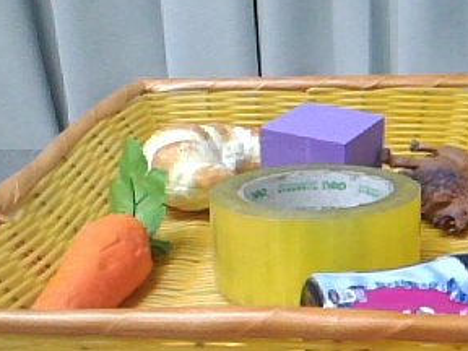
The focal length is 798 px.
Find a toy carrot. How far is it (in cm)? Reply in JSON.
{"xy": [98, 260], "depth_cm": 38.6}
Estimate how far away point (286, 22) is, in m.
0.736
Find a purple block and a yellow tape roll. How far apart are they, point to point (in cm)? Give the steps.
Purple block: pixel (322, 132), depth ≈ 48.8 cm
Yellow tape roll: pixel (316, 231), depth ≈ 37.0 cm
Gap across the image ≈ 6.3 cm
Depth gap = 48.8 - 37.0 = 11.8 cm
Distance = √(gap across the image² + depth gap²) = √(6.3² + 11.8²) = 13.4 cm
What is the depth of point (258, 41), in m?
0.751
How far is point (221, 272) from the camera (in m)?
0.409
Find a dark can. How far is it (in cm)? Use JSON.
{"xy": [410, 288], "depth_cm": 30.6}
